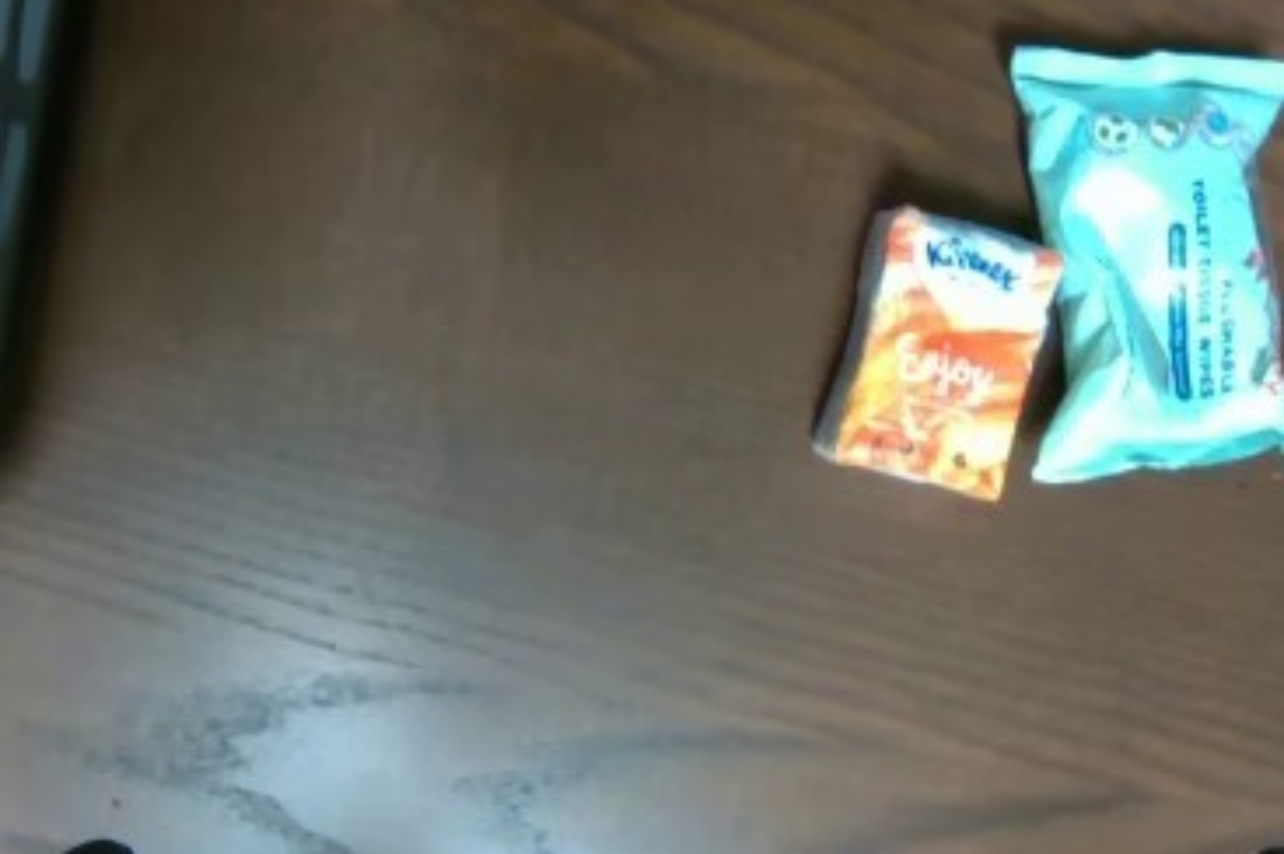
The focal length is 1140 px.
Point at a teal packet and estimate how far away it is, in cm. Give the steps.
Pixel: (1149, 124)
Edge pixels: (1156, 53), (1159, 466)
Size in pixels = sqrt((1159 - 1156)^2 + (466 - 53)^2) = 413 px
Physical size: about 11.8 cm
Depth = focal length * physical size / size in pixels = 1140 * 11.8 / 413 = 32.6 cm
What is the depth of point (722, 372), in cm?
33.5
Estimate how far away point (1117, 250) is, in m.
0.313
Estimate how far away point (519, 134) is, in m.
0.317
